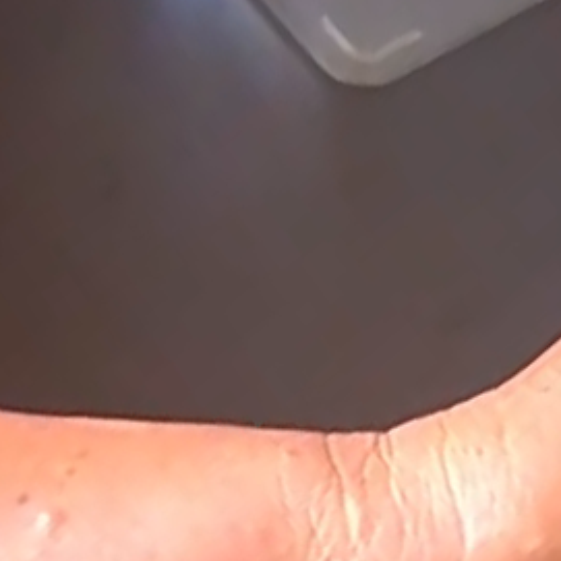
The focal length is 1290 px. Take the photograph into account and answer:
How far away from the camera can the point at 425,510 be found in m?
0.202

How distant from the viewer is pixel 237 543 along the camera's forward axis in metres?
0.209

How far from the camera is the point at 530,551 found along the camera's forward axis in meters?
0.193

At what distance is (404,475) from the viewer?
207 mm

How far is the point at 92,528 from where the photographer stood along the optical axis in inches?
8.51

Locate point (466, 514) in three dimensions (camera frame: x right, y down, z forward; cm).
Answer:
(2.9, 3.7, 19.9)

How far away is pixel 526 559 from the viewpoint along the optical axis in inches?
7.60

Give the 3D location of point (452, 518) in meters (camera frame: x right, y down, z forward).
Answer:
(0.027, 0.038, 0.200)

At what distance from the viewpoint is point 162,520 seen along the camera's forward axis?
213mm

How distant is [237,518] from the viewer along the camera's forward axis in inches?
8.28

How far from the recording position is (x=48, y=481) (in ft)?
0.736

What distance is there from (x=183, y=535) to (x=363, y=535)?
30mm

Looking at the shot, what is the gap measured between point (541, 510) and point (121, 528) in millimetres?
70

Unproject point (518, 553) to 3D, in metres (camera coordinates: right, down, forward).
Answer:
(0.037, 0.042, 0.194)
